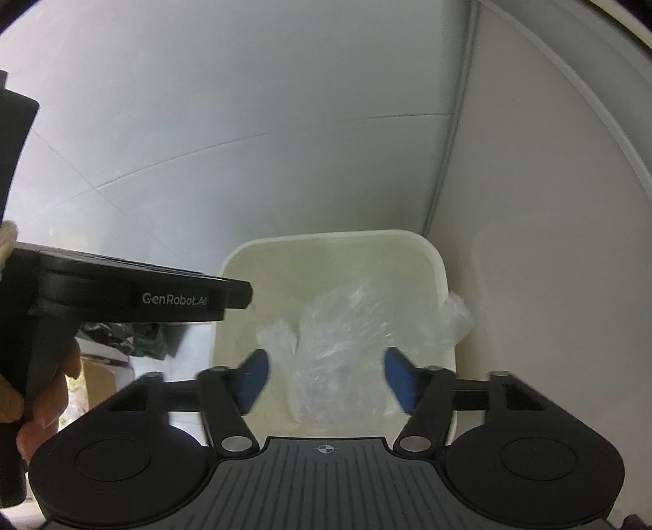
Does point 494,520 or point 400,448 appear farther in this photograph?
point 400,448

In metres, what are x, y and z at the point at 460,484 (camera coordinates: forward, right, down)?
(0.043, 0.024, 0.038)

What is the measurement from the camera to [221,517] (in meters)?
0.037

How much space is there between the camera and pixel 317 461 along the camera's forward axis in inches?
2.07

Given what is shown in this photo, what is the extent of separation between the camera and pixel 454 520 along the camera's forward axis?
36 mm

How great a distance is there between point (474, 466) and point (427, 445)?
12 millimetres

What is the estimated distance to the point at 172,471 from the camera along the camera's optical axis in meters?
0.044

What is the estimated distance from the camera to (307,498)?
0.043 meters

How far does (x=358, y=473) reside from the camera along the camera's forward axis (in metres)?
0.049

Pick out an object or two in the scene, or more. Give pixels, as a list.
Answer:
- clear plastic bag (342, 347)
- film (457, 318)
- bin (334, 239)

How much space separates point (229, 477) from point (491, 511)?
4.8 centimetres

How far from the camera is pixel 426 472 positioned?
0.049 meters

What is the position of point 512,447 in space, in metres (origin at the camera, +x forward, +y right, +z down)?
(0.050, 0.039, 0.036)

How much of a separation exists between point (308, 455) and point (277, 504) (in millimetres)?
14

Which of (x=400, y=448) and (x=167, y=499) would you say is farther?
(x=400, y=448)

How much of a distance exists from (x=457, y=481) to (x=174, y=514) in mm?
51

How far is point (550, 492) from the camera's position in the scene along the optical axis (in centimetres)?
3.5
